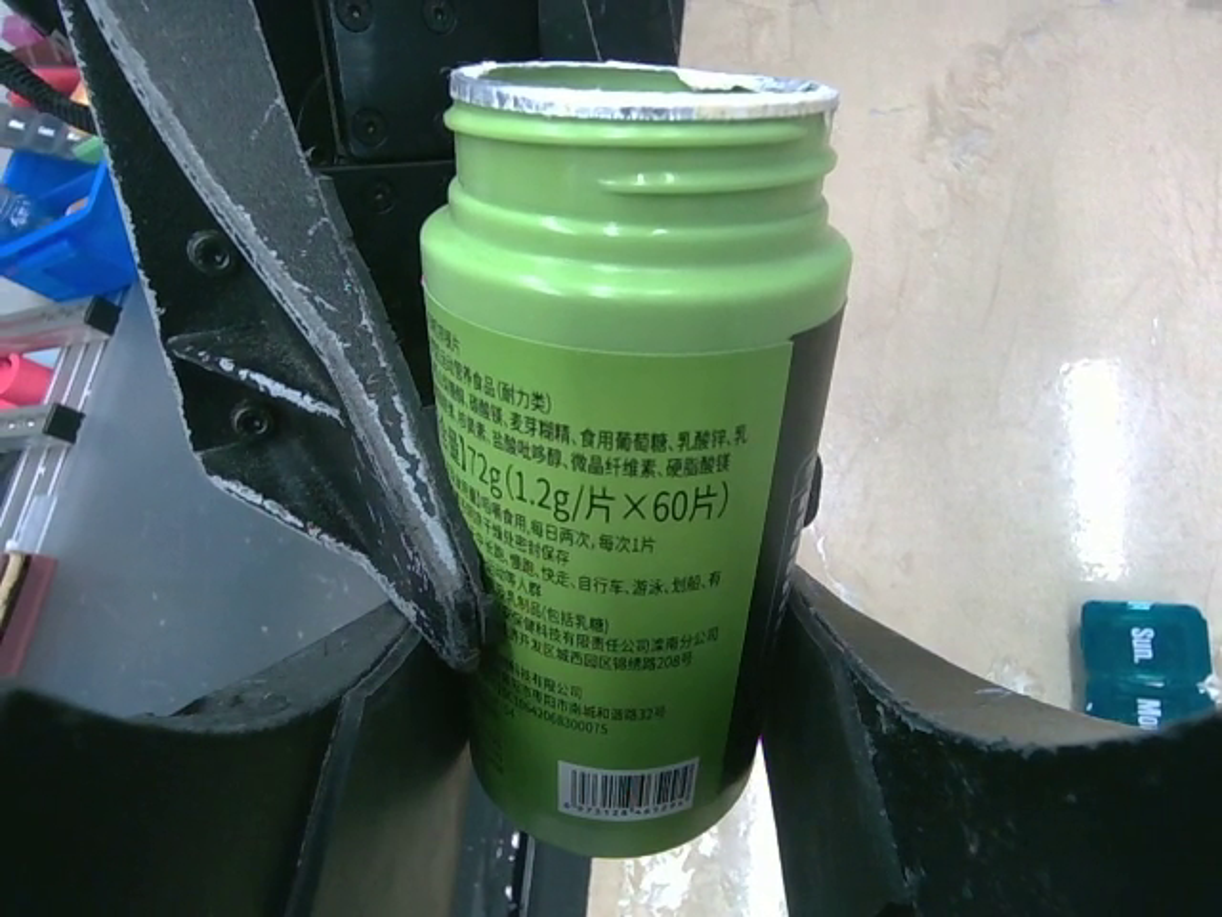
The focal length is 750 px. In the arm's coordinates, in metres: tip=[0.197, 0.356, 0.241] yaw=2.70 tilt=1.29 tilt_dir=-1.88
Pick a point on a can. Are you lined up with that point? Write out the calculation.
Can: pixel (638, 262)
Spot straight below the gripper: (619, 560)
Offset right in the image ≈ 0.038 m
Offset up in the image ≈ 0.004 m
Image right, in the arm's axes = (cos(yaw), sin(yaw)) = (cos(2.70), sin(2.70)) = (-0.904, 0.427)
Image up, in the arm's axes = (-sin(yaw), cos(yaw)) = (-0.427, -0.904)
Move = offset right × image right + offset up × image up = 0.038 × (-0.904, 0.427) + 0.004 × (-0.427, -0.904) = (-0.036, 0.013) m
Target = tip + move = (0.197, 0.356) + (-0.036, 0.013) = (0.161, 0.369) m
Length of the move = √((-0.036)² + 0.013²) = 0.038 m
Lined up (within 0.02 m)? 0.038 ≥ 0.02, so no
